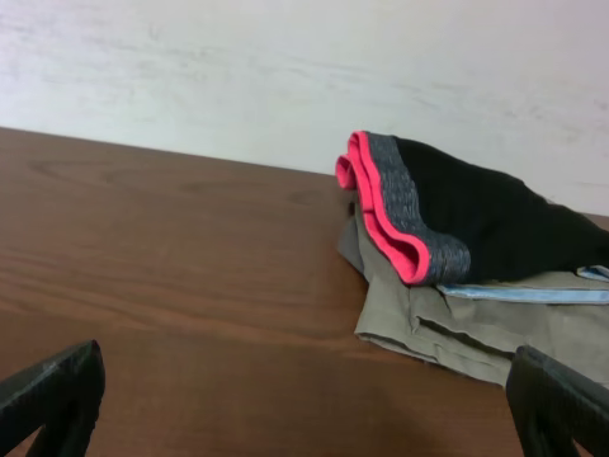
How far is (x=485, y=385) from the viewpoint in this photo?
1.032 ft

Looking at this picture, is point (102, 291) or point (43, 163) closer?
point (102, 291)

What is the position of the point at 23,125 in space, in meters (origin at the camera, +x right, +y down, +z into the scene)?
(-0.419, -0.154, 0.610)

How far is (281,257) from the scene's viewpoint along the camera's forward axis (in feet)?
1.392

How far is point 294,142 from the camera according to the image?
603 millimetres

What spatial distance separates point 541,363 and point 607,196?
0.680 m

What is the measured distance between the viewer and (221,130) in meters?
0.599

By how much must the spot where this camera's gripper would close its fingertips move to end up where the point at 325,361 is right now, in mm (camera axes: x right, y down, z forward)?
(16, 67, 219)

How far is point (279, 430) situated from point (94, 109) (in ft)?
1.748

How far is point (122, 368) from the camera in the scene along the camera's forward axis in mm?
284

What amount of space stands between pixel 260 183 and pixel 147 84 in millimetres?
210

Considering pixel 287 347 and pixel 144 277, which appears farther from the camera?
pixel 144 277

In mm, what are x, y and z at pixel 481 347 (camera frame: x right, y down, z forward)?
(140, 94, 323)

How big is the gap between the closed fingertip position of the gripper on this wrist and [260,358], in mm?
225

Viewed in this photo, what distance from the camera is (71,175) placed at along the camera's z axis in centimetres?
50.9

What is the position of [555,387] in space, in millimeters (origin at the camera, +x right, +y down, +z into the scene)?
(48, 31, 78)

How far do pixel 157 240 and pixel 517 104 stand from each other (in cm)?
49.6

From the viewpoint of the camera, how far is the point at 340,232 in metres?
0.481

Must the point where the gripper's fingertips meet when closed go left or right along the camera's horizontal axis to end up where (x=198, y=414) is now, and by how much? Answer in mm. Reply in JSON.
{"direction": "left", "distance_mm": 68}

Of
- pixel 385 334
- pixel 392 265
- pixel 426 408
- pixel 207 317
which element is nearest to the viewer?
pixel 426 408

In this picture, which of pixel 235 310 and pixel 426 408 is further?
pixel 235 310

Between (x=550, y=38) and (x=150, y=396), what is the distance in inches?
23.45

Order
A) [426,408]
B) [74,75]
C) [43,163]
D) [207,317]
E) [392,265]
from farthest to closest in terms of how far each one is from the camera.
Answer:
[74,75]
[43,163]
[392,265]
[207,317]
[426,408]

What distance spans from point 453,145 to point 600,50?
20.9cm

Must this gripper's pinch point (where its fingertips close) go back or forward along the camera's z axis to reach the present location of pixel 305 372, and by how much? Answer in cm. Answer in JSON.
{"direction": "forward", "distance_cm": 20.7}

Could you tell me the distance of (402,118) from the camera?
577 millimetres

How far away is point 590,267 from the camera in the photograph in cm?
36.8
